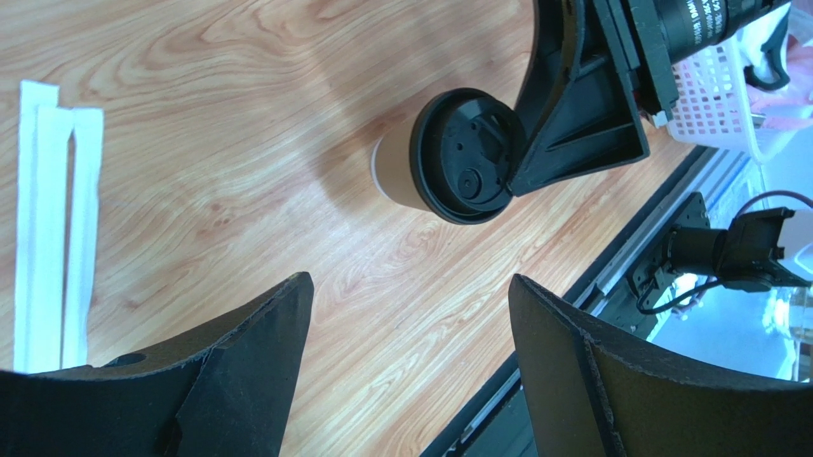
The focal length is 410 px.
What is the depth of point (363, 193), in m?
0.333
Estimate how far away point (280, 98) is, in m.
0.294
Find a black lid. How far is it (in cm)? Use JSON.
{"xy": [467, 131], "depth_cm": 25.4}
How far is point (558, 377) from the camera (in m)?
0.098
